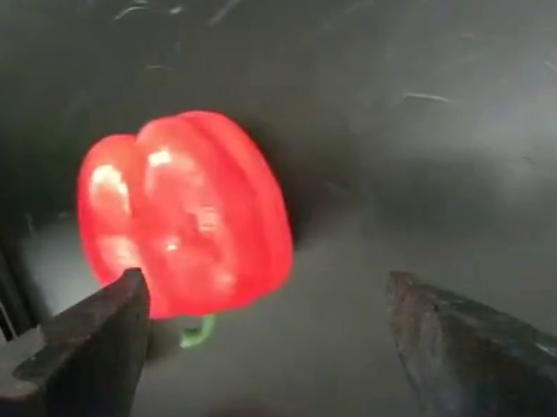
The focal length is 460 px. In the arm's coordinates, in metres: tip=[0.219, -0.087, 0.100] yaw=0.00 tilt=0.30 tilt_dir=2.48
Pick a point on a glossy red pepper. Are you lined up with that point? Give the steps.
Glossy red pepper: at (183, 216)
Where the gripper would land: (306, 213)
Gap right in the image ≈ -0.038 m
Gap up in the image ≈ 0.008 m
Image right, in the arm's axes = (cos(yaw), sin(yaw)) = (cos(0.00), sin(0.00)) = (1.000, 0.000)
Image up, in the arm's axes = (-sin(yaw), cos(yaw)) = (0.000, 1.000)
Move = gap right × image right + gap up × image up = -0.038 × (1.000, 0.000) + 0.008 × (0.000, 1.000) = (-0.038, 0.008) m
Target = tip + move = (0.219, -0.087) + (-0.038, 0.008) = (0.181, -0.079) m
Length of the move = √((-0.038)² + 0.008²) = 0.039 m
Lined up (within 0.02 m)? 0.039 ≥ 0.02, so no
